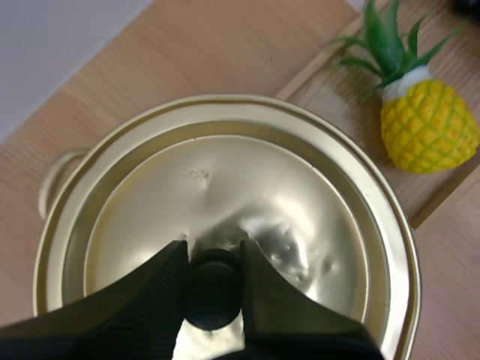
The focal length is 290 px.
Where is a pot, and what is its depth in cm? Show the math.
Pixel: (204, 170)
Edge pixels: (41, 191), (413, 239)
Size in the image = √((413 - 41)² + (239 - 191)²) = 375 px
Physical size ≈ 20.4 cm
Distance = focal length × physical size / size in the image = 290 × 20.4 / 375 = 15.8 cm
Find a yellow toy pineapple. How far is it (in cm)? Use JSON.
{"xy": [429, 127], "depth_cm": 19.0}
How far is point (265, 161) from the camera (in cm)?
15.2
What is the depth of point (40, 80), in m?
0.26
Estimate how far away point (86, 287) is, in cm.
14.8
